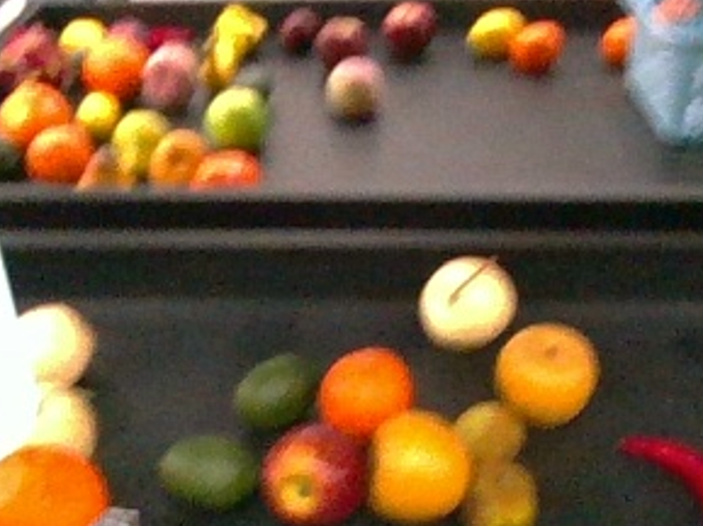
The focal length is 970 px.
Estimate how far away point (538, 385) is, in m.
0.83
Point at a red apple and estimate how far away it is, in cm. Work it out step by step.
Location: (315, 466)
Edge pixels: (261, 476), (366, 476)
Apparent span = 366 − 261 = 105 px
True span ≈ 7.9 cm
Depth = focal length × true span ÷ apparent span = 970 × 7.9 ÷ 105 = 73.0 cm
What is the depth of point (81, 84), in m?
1.54
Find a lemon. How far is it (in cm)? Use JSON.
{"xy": [499, 25], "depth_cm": 166.2}
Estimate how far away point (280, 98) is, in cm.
153.1
